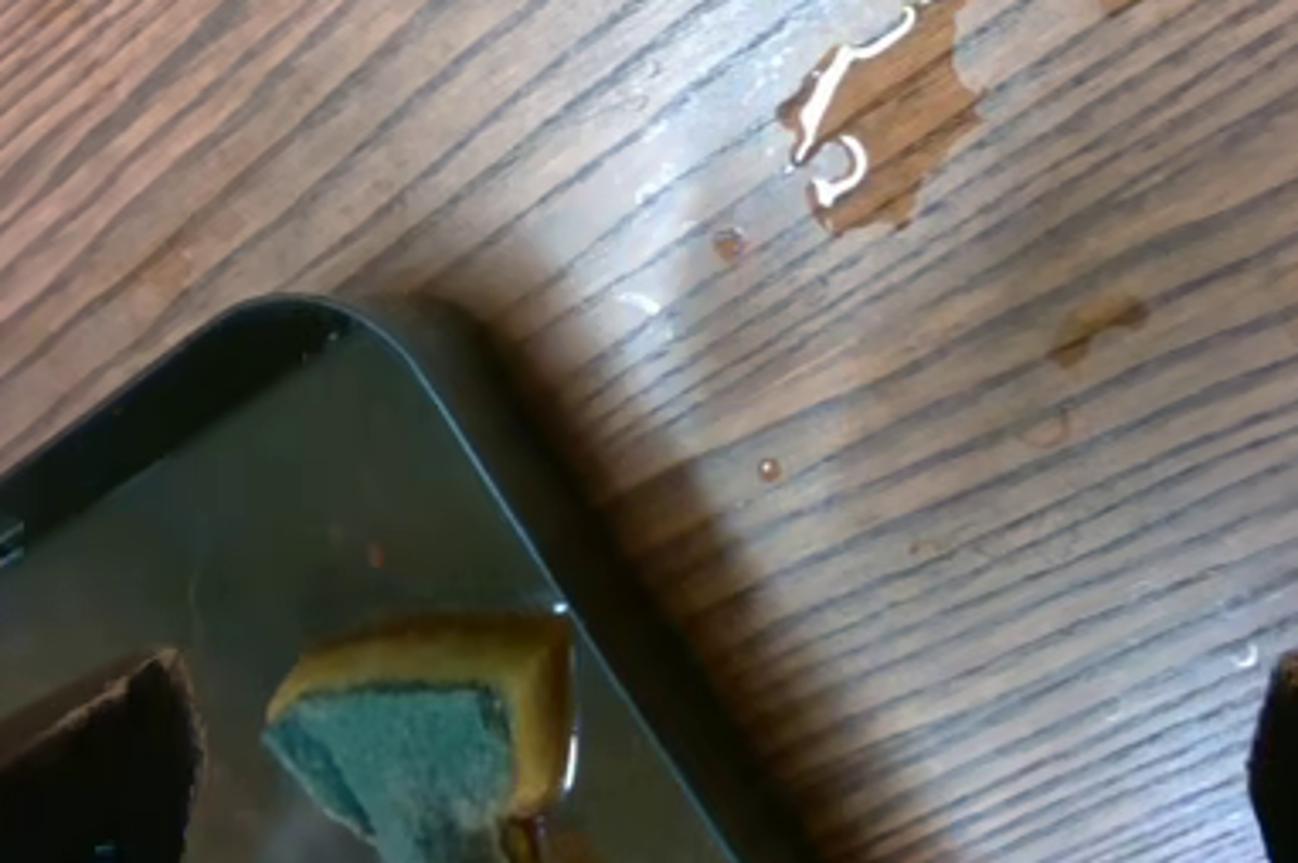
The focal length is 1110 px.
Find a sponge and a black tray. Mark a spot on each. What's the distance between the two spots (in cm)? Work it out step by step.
Sponge: pixel (416, 732), depth ~ 19.3 cm
Black tray: pixel (304, 490), depth ~ 22.1 cm
Gap across the image ~ 4.8 cm
Depth gap = 22.1 - 19.3 = 2.8 cm
Total distance = sqrt(gap across the image**2 + depth gap**2) = sqrt(4.8**2 + 2.8**2) = 5.6 cm
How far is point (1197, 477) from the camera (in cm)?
19.3
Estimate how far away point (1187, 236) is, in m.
0.19
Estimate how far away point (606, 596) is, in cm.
20.2
